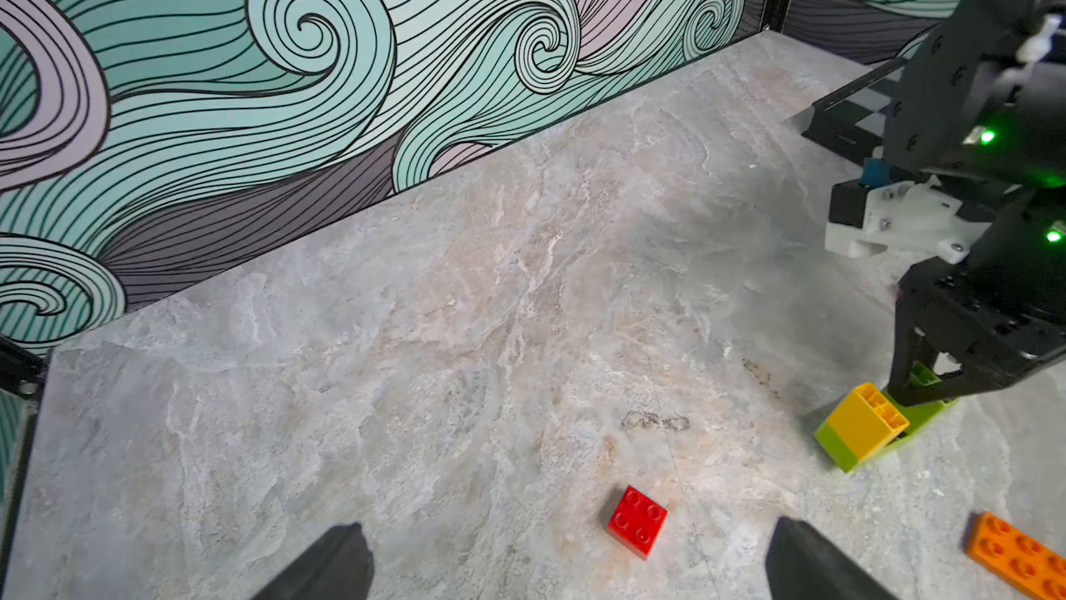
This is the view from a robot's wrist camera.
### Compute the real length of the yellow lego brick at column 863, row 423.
Approximately 2.2 inches.

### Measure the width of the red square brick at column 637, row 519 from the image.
roughly 1.3 inches

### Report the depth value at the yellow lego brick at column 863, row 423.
11.2 inches from the camera.

